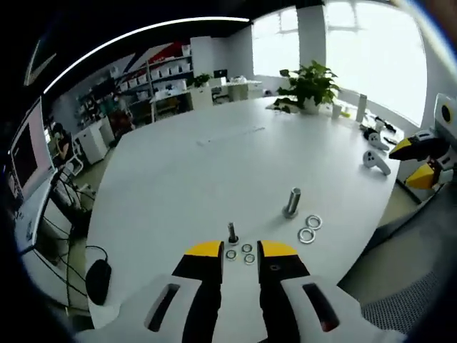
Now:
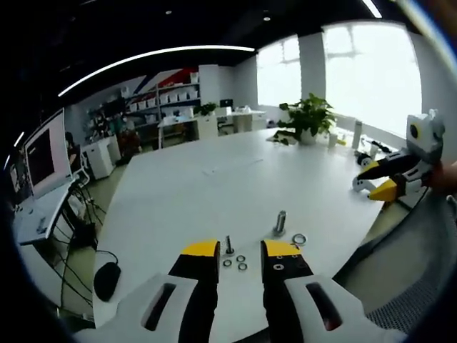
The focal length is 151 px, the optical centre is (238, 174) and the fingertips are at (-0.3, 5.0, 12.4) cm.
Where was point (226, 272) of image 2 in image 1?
[230, 266]
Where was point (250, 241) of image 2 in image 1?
[257, 226]
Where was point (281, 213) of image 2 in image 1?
[295, 191]
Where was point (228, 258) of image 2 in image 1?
[231, 249]
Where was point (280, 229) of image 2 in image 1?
[292, 210]
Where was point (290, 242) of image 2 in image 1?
[304, 226]
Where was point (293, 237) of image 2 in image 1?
[307, 219]
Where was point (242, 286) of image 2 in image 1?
[248, 281]
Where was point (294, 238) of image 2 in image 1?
[307, 220]
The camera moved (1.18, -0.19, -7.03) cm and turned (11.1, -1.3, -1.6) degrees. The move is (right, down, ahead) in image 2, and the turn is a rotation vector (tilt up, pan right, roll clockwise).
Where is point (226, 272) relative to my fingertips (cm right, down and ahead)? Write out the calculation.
Match in image 1: (230, 266)
Lens distortion: too large to triangulate
Depth ≈ 25.9 cm
Right of the camera ≈ -2.3 cm
Down from the camera ≈ 19.9 cm
From the fingertips = (right, down, depth) - fingertips = (-2.3, 19.9, 25.9) - (-0.3, 5.0, 12.4) = (-2.0, 14.9, 13.5) cm
Between the fingers? no
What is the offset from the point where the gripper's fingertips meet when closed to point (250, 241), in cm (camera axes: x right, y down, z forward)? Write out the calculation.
Match in image 1: (257, 226)
Lens distortion: too large to triangulate
Depth ≈ 33.1 cm
Right of the camera ≈ 3.0 cm
Down from the camera ≈ 15.7 cm
From the fingertips = (right, down, depth) - fingertips = (3.0, 15.7, 33.1) - (-0.3, 5.0, 12.4) = (3.3, 10.7, 20.7) cm
Between the fingers? no
